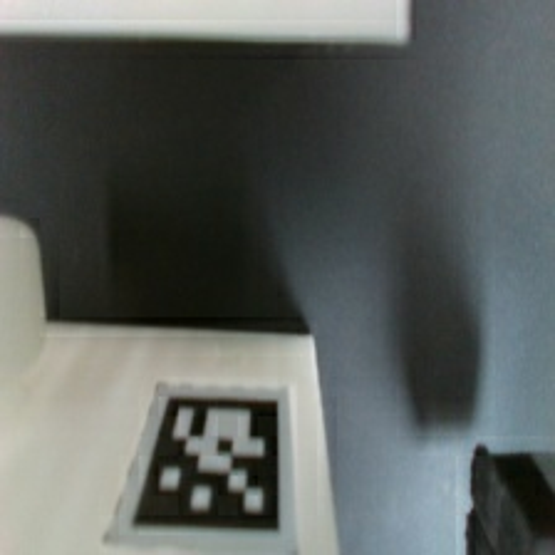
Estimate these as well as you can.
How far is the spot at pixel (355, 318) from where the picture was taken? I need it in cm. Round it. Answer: It's roughly 9 cm from the lens.
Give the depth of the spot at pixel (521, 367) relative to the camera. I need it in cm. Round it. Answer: I'd say 9 cm.
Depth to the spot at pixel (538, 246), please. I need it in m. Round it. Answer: The camera is 0.08 m from the spot at pixel (538, 246).
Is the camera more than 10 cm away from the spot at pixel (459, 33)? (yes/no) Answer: no
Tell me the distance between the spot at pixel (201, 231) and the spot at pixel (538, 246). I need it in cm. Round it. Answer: About 7 cm.
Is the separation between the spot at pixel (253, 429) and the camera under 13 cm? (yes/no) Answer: yes
